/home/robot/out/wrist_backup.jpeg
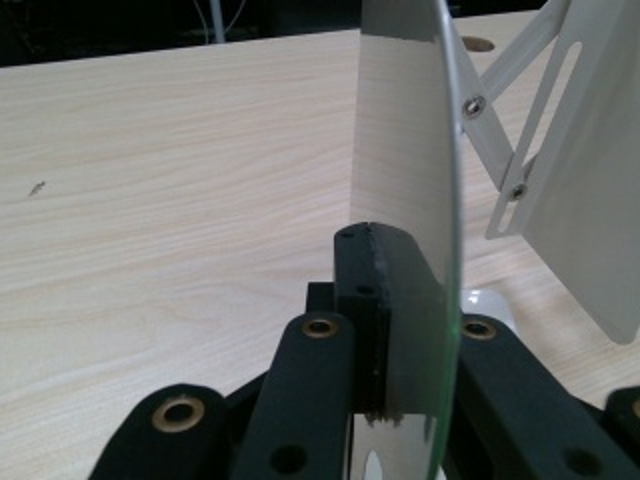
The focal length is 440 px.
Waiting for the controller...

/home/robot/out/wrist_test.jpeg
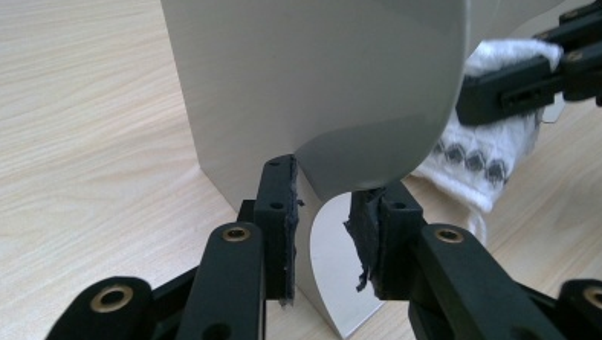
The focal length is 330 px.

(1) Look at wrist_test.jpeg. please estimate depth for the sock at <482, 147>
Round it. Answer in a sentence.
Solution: The depth is 17 cm.
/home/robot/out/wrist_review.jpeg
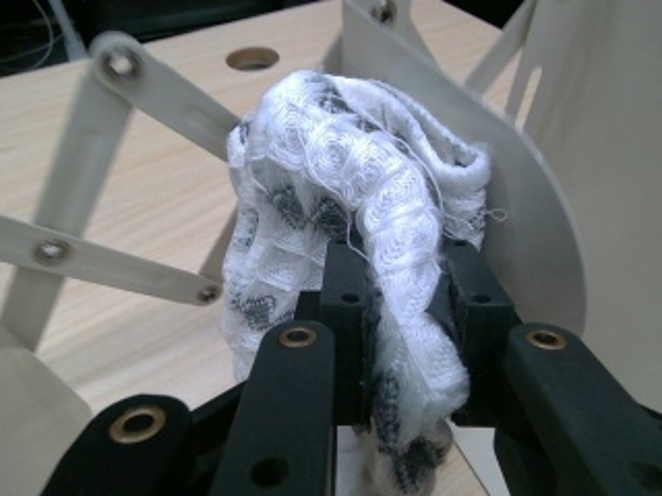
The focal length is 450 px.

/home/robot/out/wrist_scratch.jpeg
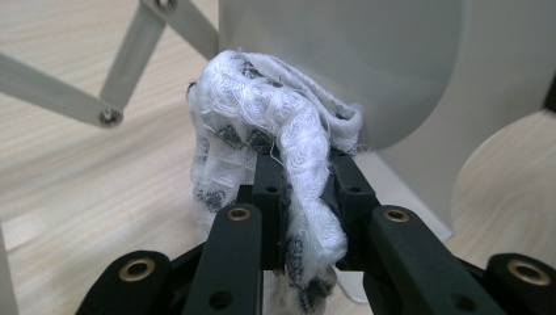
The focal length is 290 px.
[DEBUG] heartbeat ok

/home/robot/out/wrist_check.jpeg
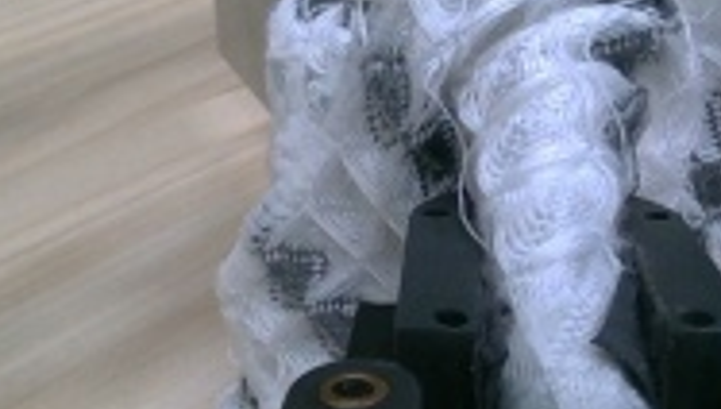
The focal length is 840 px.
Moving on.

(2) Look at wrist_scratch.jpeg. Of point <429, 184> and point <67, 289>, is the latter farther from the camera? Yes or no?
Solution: no
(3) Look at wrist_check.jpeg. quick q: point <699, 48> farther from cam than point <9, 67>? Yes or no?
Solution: no
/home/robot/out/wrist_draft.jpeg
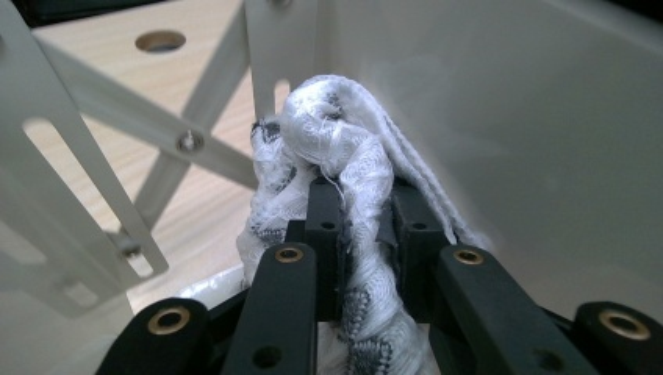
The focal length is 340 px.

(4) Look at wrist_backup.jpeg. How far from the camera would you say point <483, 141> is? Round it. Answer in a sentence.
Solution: I'd estimate 19 cm.
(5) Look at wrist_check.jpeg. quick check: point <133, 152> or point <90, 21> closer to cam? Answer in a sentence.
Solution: Point <133, 152> is in front.
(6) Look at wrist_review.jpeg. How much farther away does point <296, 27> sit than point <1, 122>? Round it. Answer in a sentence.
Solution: Point <296, 27> is 11 cm farther back.
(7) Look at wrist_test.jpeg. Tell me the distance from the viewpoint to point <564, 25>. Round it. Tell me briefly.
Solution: Somewhere near 17 cm.
